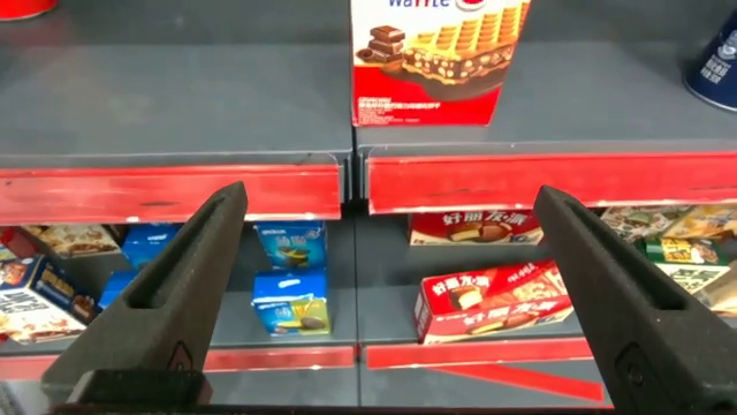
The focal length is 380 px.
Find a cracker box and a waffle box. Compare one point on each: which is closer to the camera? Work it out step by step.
Cracker box: pixel (489, 301), depth: about 50.6 cm
Waffle box: pixel (433, 45), depth: about 21.5 cm
Compare the depths: 21.5 < 50.6
Answer: waffle box
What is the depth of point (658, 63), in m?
0.315
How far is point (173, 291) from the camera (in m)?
0.078
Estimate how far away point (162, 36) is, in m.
0.350
